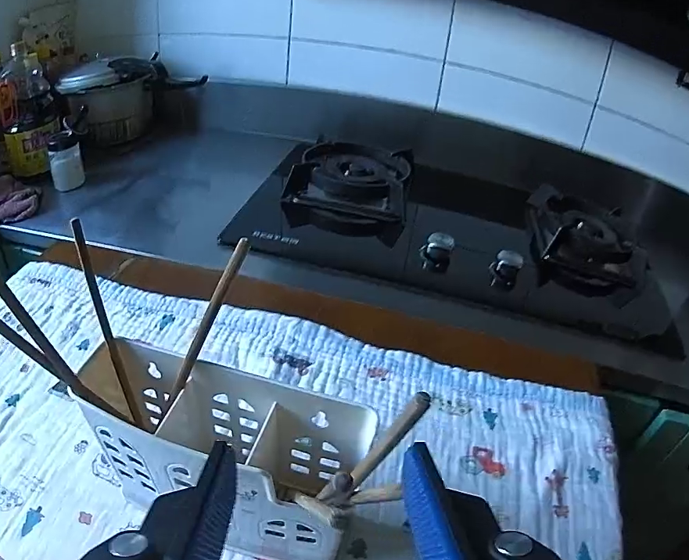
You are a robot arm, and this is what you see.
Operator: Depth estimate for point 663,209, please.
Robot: 0.914 meters
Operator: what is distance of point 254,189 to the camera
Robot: 0.841 meters
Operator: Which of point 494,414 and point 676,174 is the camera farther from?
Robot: Point 676,174
